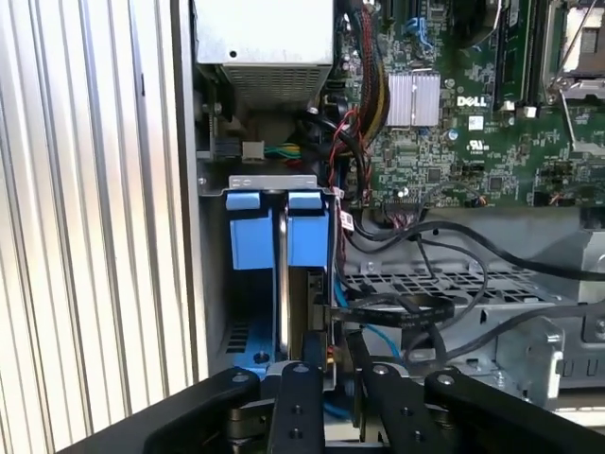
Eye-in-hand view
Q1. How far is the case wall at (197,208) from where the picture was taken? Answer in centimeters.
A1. The case wall at (197,208) sits about 17.7 centimeters away.

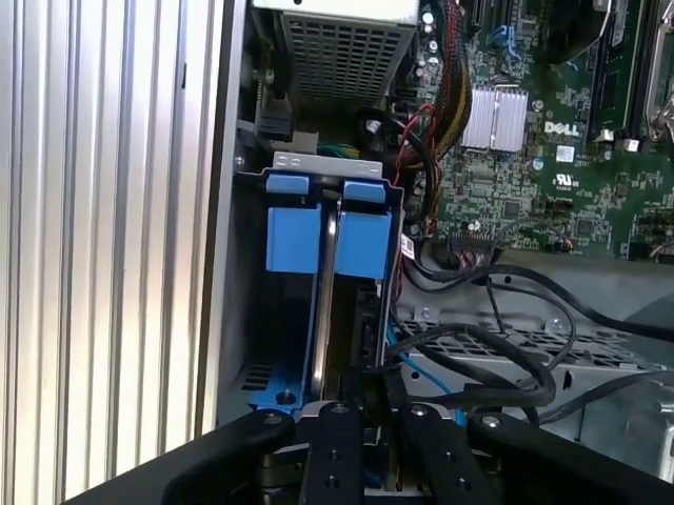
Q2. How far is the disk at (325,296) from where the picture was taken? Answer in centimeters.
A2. The disk at (325,296) sits about 18.3 centimeters away.

